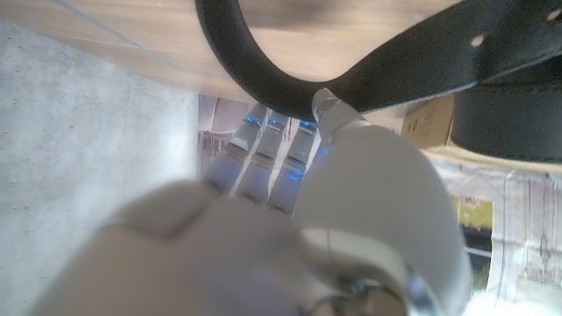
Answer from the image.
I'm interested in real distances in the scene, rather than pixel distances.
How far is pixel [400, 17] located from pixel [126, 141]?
approx 67.0 cm
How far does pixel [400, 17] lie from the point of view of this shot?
It's roughly 15.6 cm from the lens.
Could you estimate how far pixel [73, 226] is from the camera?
Around 47.4 cm.
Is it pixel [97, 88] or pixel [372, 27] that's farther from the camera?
Pixel [97, 88], I'd say.
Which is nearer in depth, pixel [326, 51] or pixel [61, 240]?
The nearer one is pixel [326, 51].
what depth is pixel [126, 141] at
Roughly 55.2 cm from the viewpoint.
